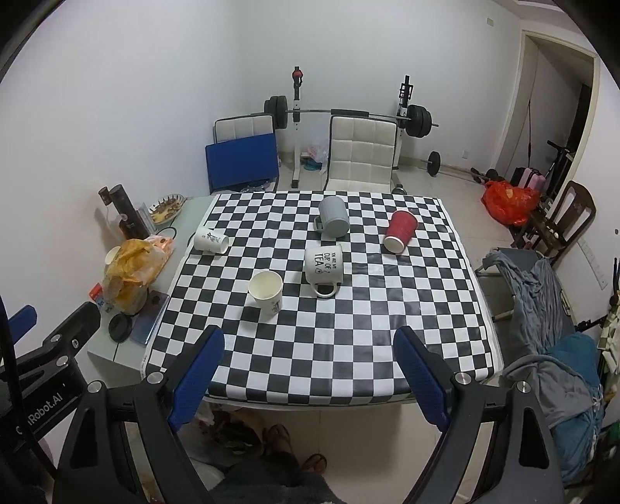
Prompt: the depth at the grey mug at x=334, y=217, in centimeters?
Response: 67.4 cm.

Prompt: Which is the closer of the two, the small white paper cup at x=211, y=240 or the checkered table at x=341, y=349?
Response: It looks like the checkered table is nearer.

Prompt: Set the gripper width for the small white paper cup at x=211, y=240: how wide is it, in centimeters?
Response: I'd estimate 7.6 cm.

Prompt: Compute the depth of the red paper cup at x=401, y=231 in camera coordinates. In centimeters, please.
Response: The camera is 65.3 cm from the red paper cup at x=401, y=231.

